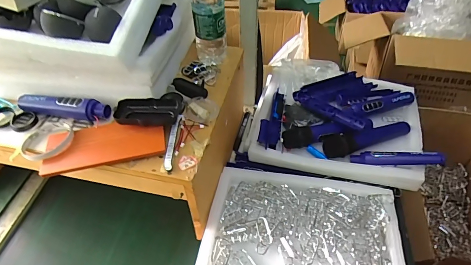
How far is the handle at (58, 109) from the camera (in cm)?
59.2
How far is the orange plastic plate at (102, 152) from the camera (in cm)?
54.3
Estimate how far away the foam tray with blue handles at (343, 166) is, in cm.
77.4
